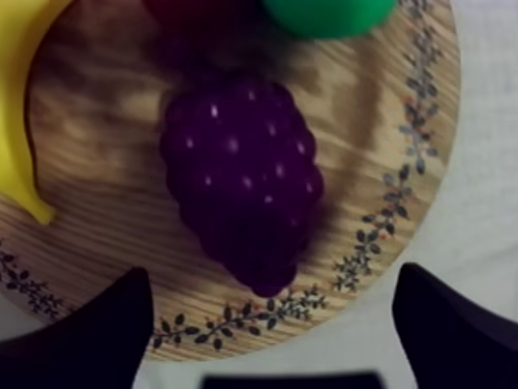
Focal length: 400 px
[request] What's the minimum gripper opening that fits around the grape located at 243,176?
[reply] 2.5 inches.
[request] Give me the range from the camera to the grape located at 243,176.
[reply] 6.4 inches.
